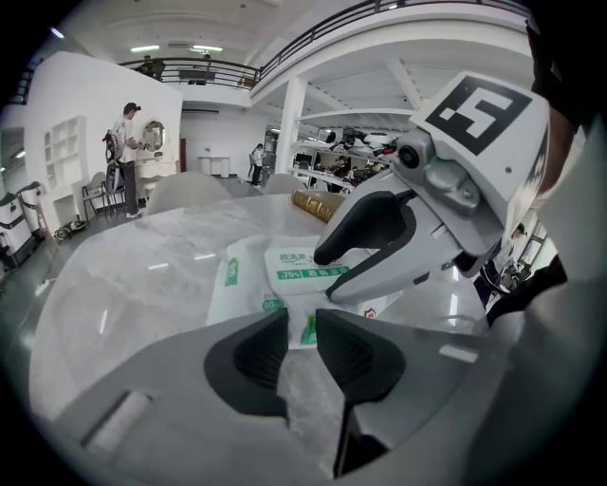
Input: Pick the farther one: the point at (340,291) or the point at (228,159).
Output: The point at (228,159)
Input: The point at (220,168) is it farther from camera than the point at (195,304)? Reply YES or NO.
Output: YES
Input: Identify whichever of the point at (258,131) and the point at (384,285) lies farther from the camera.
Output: The point at (258,131)
